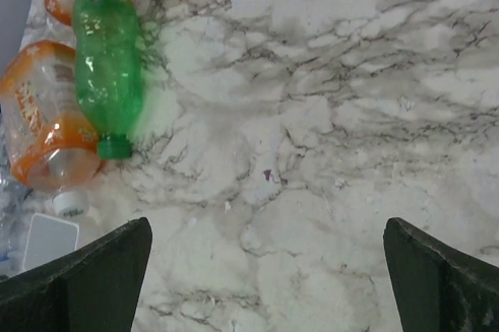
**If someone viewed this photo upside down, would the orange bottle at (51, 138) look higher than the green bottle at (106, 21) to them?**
Yes

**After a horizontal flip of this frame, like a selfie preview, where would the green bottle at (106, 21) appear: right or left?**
Right

